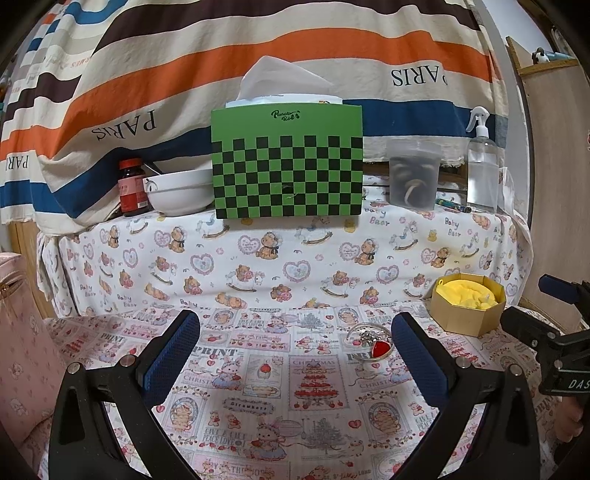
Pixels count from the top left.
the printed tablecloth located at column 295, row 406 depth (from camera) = 6.4 inches
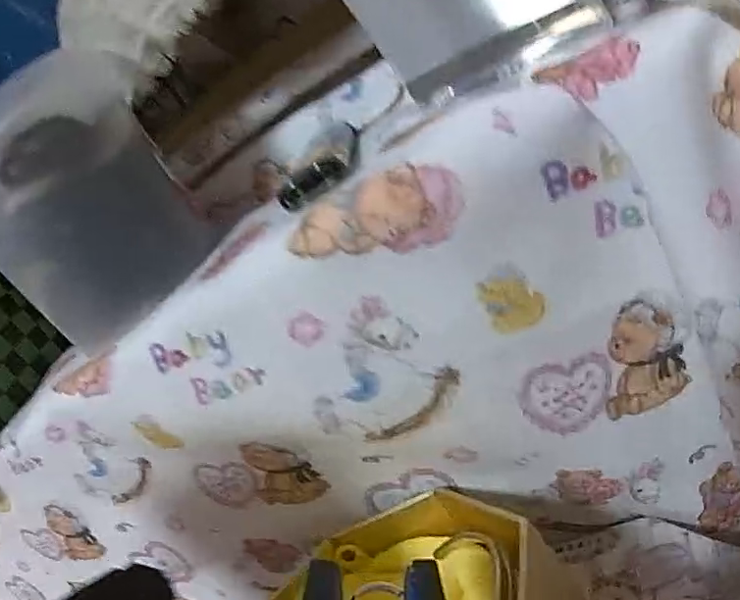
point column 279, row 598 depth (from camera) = 7.8 inches
